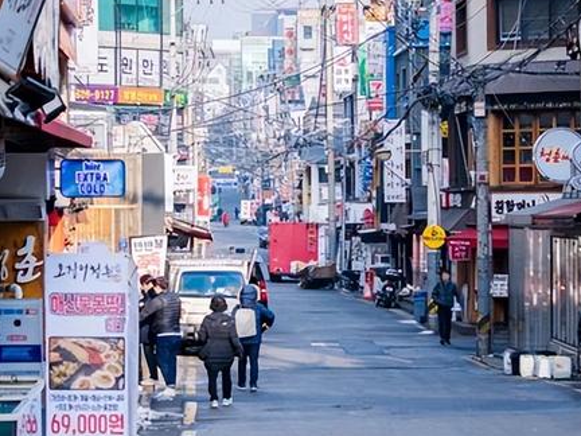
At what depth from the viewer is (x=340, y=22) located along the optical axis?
79.8 metres

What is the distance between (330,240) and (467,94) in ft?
117

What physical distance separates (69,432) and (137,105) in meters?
55.8

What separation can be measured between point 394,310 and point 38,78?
43.6m

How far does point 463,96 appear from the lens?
44.9 m

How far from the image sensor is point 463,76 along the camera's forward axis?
4023 centimetres

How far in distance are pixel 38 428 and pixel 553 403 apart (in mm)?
11351

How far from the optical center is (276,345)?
36.0 meters

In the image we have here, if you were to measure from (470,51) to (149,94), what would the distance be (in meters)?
26.8

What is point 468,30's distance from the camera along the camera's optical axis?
152 feet

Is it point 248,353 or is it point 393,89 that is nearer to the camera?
point 248,353

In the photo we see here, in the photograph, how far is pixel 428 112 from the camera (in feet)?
151

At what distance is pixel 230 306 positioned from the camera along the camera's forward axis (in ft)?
101

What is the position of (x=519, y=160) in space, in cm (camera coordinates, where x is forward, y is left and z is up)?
(4548, -731, 182)

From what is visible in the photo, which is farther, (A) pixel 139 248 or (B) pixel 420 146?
(B) pixel 420 146

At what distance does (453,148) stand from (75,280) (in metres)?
36.5

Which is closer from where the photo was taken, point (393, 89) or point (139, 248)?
point (139, 248)

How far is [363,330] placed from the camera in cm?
4252

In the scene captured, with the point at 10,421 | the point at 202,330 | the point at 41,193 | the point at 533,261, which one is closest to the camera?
the point at 10,421

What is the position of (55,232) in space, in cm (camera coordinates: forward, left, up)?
(3024, 501, -30)

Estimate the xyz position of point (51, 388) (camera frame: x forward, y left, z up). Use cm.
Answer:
(1348, 227, -162)

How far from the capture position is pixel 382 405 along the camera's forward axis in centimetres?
2180

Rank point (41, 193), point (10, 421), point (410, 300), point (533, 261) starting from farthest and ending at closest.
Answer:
point (410, 300), point (533, 261), point (41, 193), point (10, 421)
